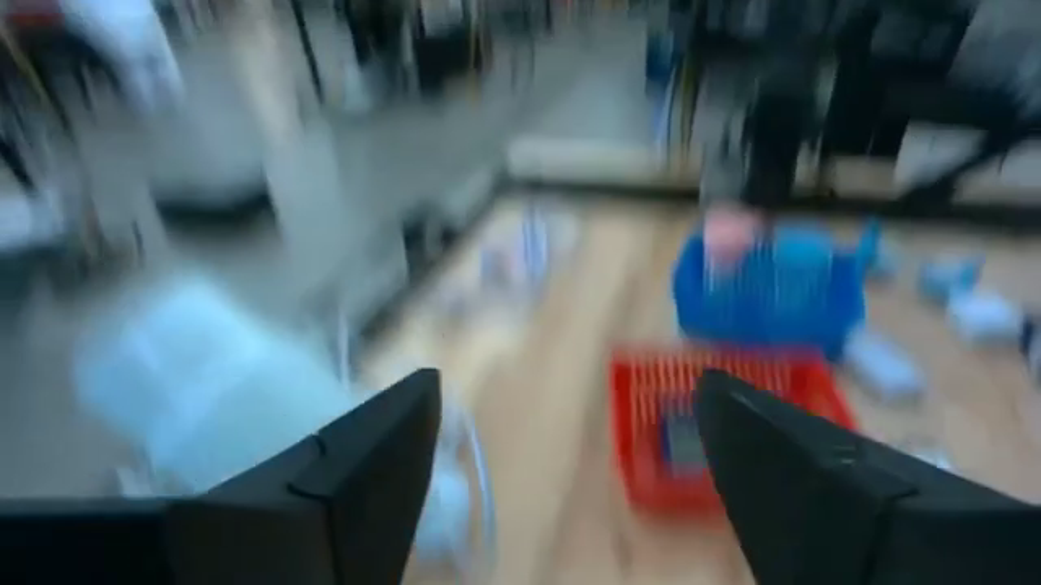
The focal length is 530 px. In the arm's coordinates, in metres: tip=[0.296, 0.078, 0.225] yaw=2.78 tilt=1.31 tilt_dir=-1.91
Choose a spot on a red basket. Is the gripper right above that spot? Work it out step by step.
Red basket: pixel (656, 374)
Going straight down, the gripper lands: below the image
Offset right in the image ≈ 0.069 m
Offset up in the image ≈ 0.214 m
Image right, in the arm's axes = (cos(yaw), sin(yaw)) = (cos(2.78), sin(2.78)) = (-0.935, 0.354)
Image up, in the arm's axes = (-sin(yaw), cos(yaw)) = (-0.354, -0.935)
Move = offset right × image right + offset up × image up = 0.069 × (-0.935, 0.354) + 0.214 × (-0.354, -0.935) = (-0.140, -0.176) m
New position = tip + move = (0.296, 0.078) + (-0.140, -0.176) = (0.156, -0.098) m
Length of the move = √((-0.140)² + (-0.176)²) = 0.225 m
Lined up (within 0.02 m)? 0.225 ≥ 0.02, so no
